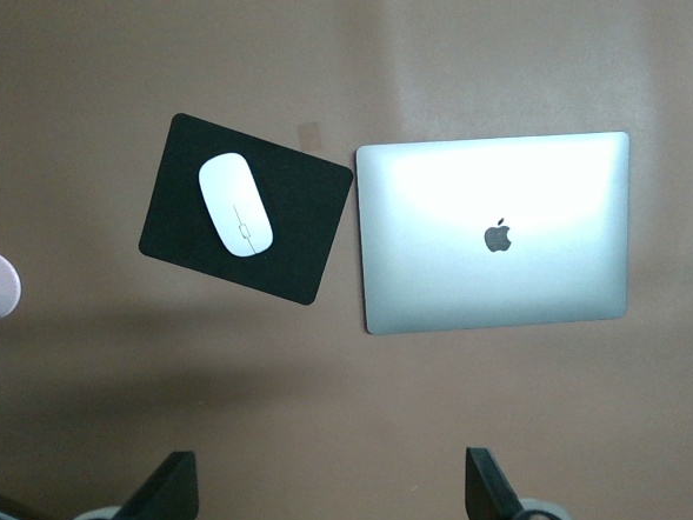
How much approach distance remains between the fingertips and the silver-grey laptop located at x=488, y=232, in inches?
14.0 inches

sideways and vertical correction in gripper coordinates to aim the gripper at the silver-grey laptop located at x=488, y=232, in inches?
6.0 inches right, 3.7 inches up

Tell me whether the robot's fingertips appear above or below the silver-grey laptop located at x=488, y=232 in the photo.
below

